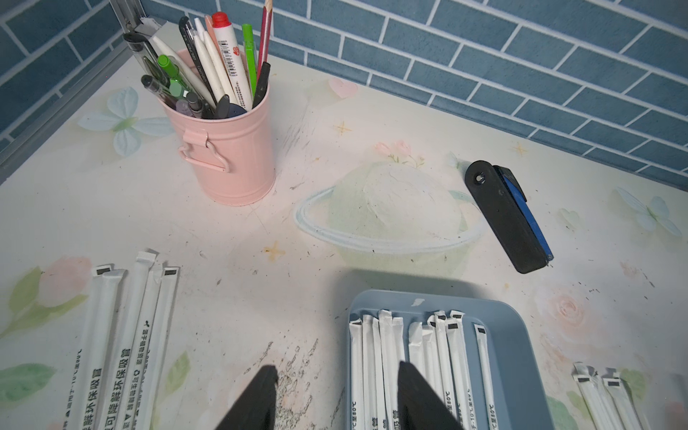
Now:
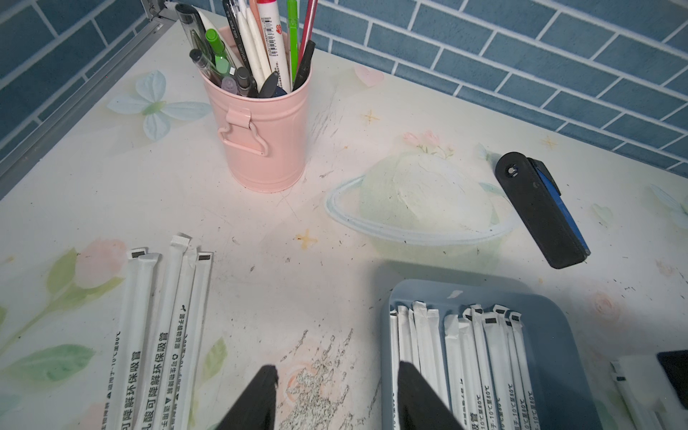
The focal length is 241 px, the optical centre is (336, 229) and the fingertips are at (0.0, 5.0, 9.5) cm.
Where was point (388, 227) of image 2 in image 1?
[356, 236]
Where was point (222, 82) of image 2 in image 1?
[177, 105]
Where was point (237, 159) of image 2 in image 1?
[202, 174]
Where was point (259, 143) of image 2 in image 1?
[220, 161]
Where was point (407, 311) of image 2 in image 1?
[372, 320]
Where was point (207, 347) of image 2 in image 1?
[170, 362]
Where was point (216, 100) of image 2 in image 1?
[174, 121]
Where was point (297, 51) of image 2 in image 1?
[255, 72]
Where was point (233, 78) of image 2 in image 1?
[186, 101]
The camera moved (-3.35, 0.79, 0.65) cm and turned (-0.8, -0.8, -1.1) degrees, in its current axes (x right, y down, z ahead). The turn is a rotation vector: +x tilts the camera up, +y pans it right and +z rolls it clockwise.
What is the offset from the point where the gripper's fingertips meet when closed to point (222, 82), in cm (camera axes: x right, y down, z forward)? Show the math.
Same point in image 1: (177, 105)
Lens distortion: small
With the camera's turn undone = (177, 105) rotated by (0.8, 0.8, 1.1) degrees = (183, 99)
Disparity in x = 183 − 222 = -39 px
Pixels from centre = 183 − 336 = -153 px
Depth = (focal length × move right − pixels from centre × move ahead) ÷ disparity = (241 × (-3.35) − (-153) × 0.65) ÷ (-39) = (-807.35 − (-99.45)) ÷ (-39) = -707.9 ÷ (-39) = 18.2 cm
Right of the camera ≈ -8.6 cm
Down from the camera ≈ -10.4 cm
From the fingertips = (right, down, depth) − fingertips = (-8.6, -10.4, 18.2) − (0.0, 5.0, 9.5) = (-8.6, -15.4, 8.7) cm
Between the fingers? no
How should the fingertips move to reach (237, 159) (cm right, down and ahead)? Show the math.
Same point in image 1: (202, 174)
Lens distortion: small
With the camera's turn undone = (202, 174) rotated by (0.8, 0.8, 1.1) degrees = (207, 168)
Disparity in x = 207 − 237 = -30 px
Pixels from centre = 207 − 336 = -129 px
Depth = (focal length × move right − pixels from centre × move ahead) ÷ disparity = (241 × (-3.35) − (-129) × 0.65) ÷ (-30) = (-807.35 − (-83.85)) ÷ (-30) = -723.5 ÷ (-30) = 24.1 cm
Right of the camera ≈ -9.9 cm
Down from the camera ≈ -6.6 cm
From the fingertips = (right, down, depth) − fingertips = (-9.9, -6.6, 24.1) − (0.0, 5.0, 9.5) = (-9.9, -11.6, 14.6) cm
Between the fingers? no
